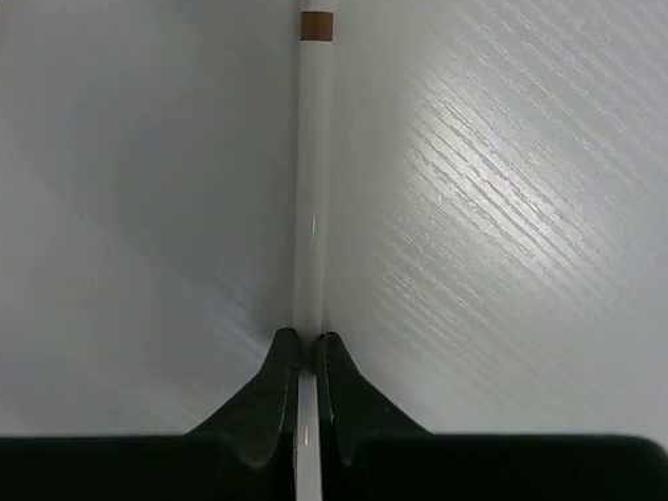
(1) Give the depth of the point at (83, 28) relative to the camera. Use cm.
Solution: 12.2 cm
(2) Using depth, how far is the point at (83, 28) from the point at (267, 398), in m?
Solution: 0.098 m
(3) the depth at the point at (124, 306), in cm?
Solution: 14.8 cm
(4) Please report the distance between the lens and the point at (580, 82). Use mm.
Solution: 126 mm
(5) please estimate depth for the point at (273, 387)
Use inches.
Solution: 3.8 in
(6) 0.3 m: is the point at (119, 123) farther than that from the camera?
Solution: No
